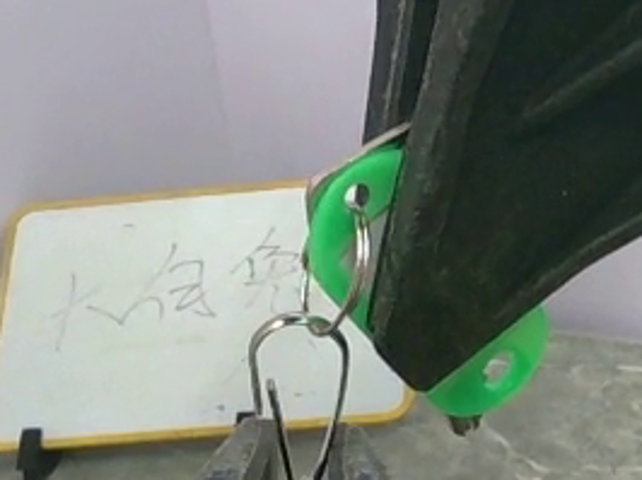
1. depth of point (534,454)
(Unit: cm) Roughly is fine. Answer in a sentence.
Relative to the camera, point (534,454) sits at a depth of 60 centimeters.
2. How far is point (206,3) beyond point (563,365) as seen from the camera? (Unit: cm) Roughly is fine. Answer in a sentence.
Taking point (563,365) as the reference, point (206,3) is farther away by 19 centimeters.
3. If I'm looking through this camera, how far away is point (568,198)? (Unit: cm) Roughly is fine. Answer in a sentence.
The camera depth at point (568,198) is 12 centimeters.
